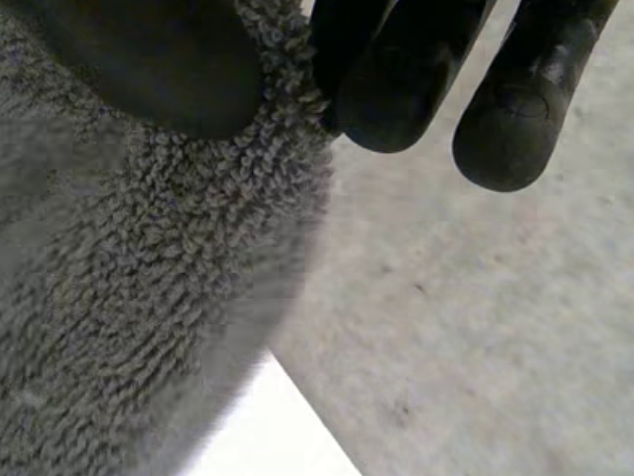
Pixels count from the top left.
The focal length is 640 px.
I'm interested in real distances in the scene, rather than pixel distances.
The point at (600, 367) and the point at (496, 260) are 4.8 inches apart.
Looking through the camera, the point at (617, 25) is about 21.2 inches away.
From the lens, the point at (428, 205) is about 23.9 inches away.
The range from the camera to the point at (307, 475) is 22.7 inches.
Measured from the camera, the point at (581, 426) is 22.1 inches away.
